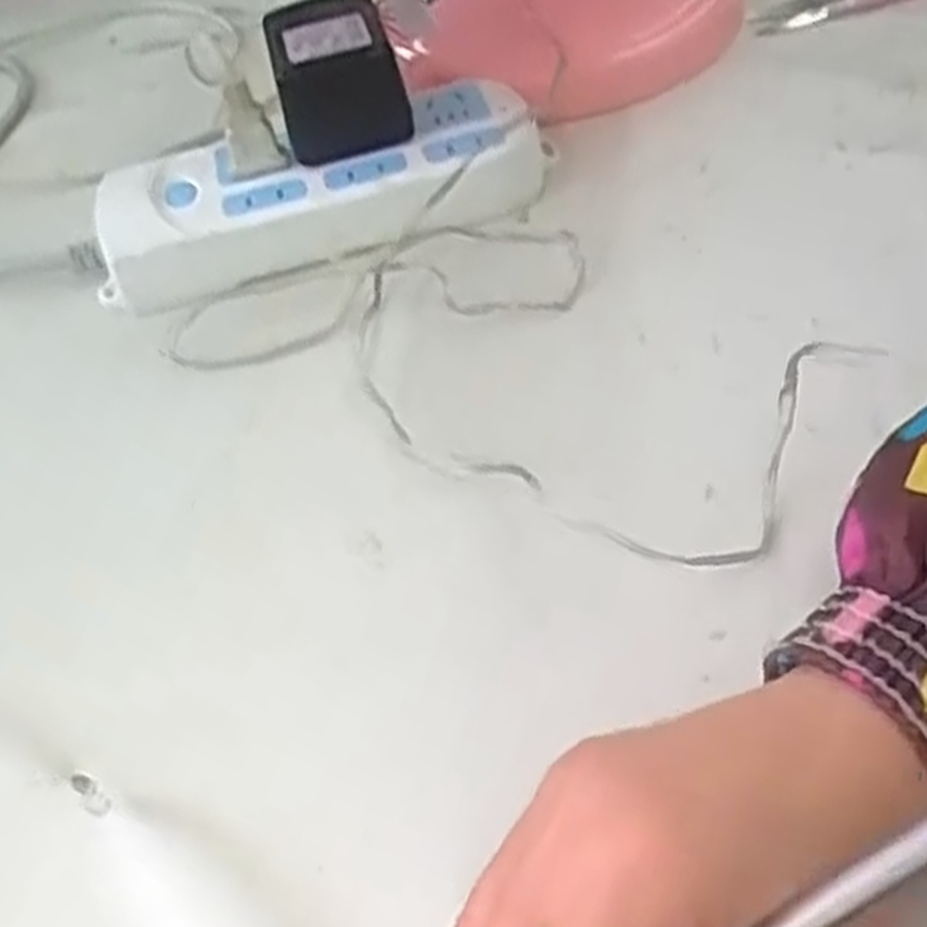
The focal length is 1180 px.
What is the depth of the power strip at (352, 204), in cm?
49.7
